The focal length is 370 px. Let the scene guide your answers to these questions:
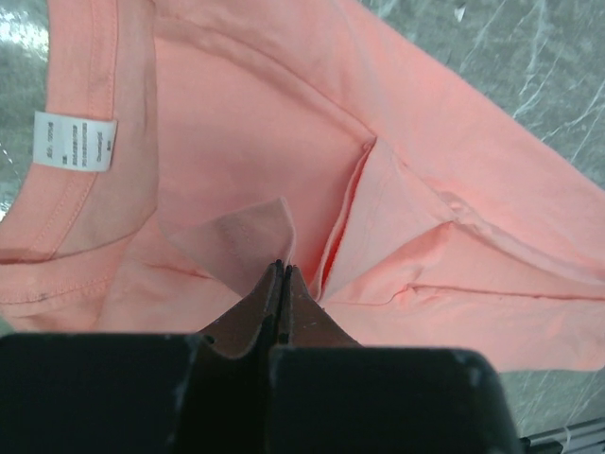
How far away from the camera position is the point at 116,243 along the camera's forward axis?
0.202 meters

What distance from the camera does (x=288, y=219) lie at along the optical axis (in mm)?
209

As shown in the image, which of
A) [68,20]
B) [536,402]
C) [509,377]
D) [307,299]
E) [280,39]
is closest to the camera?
[307,299]

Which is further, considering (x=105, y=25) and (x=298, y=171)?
(x=298, y=171)

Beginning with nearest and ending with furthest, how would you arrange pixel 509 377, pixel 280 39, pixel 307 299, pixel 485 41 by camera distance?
pixel 307 299
pixel 280 39
pixel 485 41
pixel 509 377

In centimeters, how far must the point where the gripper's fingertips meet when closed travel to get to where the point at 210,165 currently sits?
9.5

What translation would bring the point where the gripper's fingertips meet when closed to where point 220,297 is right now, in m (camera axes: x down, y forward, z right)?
(0.025, 0.082, -0.044)

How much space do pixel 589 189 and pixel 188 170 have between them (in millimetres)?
413

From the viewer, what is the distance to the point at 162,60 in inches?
7.37

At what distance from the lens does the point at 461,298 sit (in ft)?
1.148

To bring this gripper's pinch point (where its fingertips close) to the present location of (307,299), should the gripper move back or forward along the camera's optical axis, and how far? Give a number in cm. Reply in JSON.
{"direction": "back", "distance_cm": 4.4}

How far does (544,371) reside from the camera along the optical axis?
1.560 ft

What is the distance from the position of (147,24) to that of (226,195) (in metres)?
0.095

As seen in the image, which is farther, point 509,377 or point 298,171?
point 509,377

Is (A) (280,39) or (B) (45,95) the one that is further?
(A) (280,39)

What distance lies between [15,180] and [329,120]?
0.171 meters

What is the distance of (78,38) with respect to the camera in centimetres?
17.0

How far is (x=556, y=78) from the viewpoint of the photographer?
323 mm

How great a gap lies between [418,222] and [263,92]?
148 mm

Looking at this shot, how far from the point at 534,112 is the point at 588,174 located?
128mm

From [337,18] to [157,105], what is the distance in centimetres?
11.7

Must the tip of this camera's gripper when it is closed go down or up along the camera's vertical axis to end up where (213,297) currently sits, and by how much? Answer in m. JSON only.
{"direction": "down", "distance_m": 0.025}

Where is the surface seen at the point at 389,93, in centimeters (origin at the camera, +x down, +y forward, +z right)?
(-9.1, 24.7, 6.0)

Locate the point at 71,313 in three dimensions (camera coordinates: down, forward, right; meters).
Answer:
(0.045, 0.195, -0.122)

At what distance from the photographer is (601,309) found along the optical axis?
0.495 m

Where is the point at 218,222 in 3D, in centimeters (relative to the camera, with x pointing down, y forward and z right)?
(-0.4, 20.2, -4.5)

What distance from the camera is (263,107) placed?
0.215 meters
